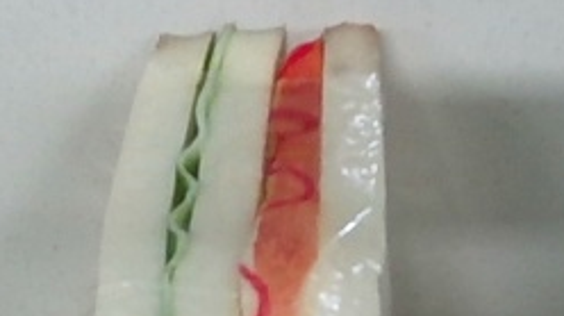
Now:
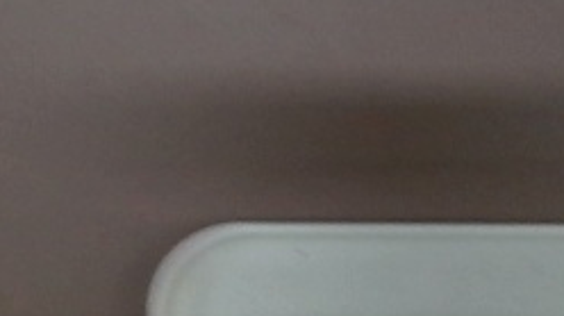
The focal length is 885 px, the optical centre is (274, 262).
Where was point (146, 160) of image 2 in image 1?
out of view
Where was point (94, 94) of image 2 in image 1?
out of view
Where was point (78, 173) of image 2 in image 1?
out of view
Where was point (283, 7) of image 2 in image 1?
out of view
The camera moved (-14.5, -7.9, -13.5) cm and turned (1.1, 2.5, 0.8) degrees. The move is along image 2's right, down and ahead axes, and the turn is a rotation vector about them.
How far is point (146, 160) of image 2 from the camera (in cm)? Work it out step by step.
Same point in image 1: out of view, so can't triangulate
Estimated depth: about 30.6 cm
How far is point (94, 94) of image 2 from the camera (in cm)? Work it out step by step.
Same point in image 1: out of view, so can't triangulate
Estimated depth: about 30.0 cm
